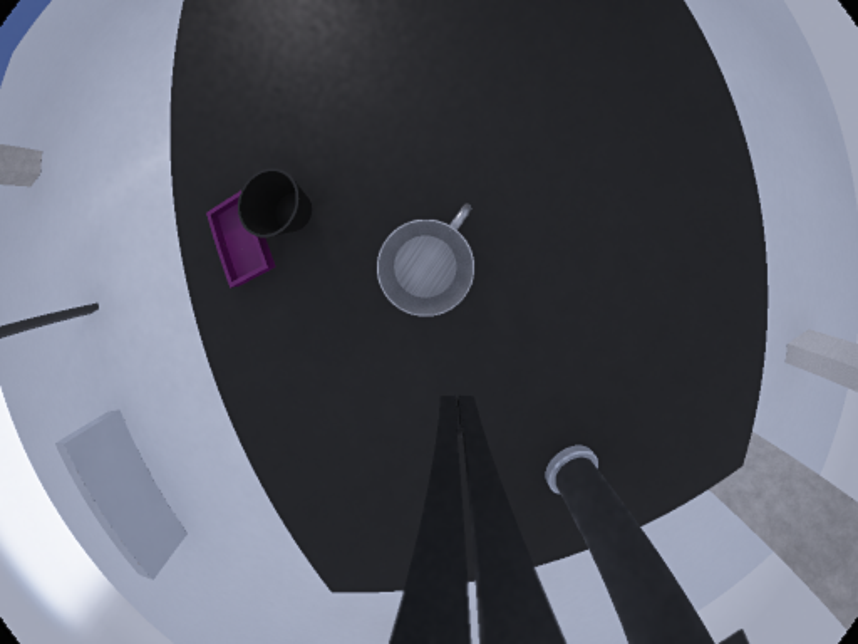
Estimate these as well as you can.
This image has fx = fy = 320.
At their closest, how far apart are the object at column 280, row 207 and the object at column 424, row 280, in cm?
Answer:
10.3
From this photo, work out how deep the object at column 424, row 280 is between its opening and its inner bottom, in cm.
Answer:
7.9
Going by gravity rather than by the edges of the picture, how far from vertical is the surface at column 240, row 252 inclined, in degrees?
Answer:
89
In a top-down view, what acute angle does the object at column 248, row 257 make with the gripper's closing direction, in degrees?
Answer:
68
